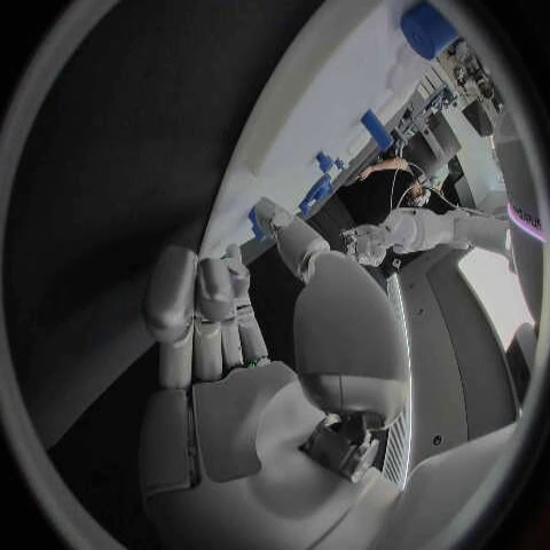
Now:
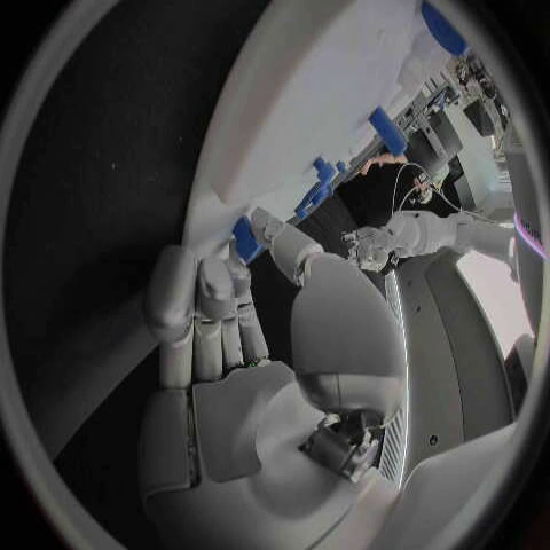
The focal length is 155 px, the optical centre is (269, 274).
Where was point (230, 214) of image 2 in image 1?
[249, 196]
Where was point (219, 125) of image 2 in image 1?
[255, 120]
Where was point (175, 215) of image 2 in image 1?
[211, 187]
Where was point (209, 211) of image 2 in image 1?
[235, 187]
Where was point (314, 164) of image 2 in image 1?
[316, 157]
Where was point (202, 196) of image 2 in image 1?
[234, 172]
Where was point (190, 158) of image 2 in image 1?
[231, 141]
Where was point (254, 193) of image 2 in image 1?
[273, 172]
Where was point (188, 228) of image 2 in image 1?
[218, 200]
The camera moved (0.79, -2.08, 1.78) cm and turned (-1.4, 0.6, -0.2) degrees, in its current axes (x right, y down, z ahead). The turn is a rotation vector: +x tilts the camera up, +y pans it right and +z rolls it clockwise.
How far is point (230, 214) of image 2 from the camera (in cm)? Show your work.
Match in image 1: (249, 196)
Lens distortion: too large to triangulate
Depth by eye: about 9.4 cm
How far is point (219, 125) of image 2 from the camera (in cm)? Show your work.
Match in image 1: (255, 120)
Lens distortion: too large to triangulate
Depth by eye: about 3.5 cm
